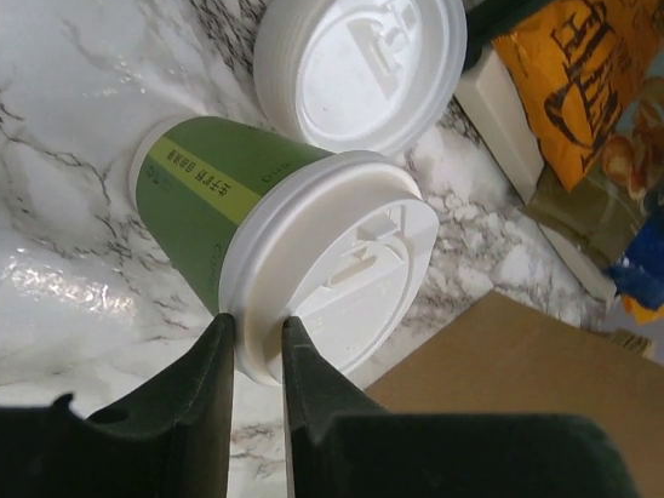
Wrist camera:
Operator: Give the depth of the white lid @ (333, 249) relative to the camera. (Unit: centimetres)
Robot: 13.6
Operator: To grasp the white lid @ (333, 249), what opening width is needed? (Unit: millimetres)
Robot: 82
